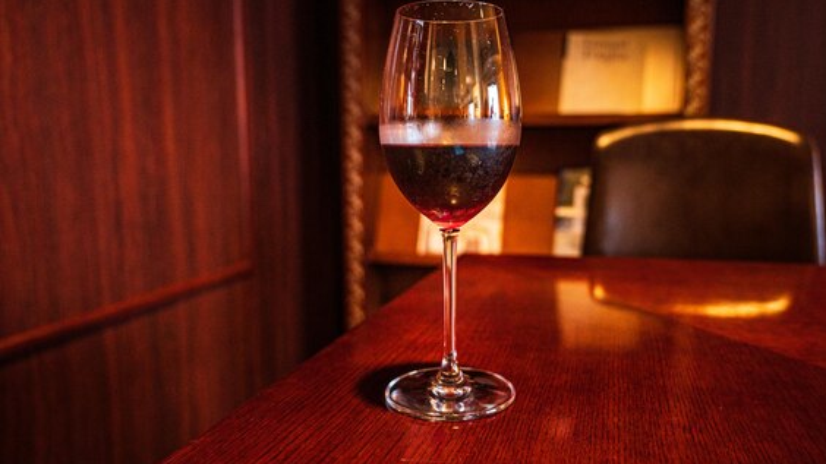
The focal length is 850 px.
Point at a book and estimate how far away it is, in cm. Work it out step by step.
Pixel: (623, 70)
Endpoints: (561, 78), (683, 63)
Apparent size = √((683 − 561)² + (78 − 63)²) = 123 px
Physical size ≈ 26.6 cm
Distance = focal length × physical size / apparent size = 850 × 26.6 / 123 = 183.8 cm
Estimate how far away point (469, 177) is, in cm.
60.8
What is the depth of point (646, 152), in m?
1.188
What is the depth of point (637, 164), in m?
1.188
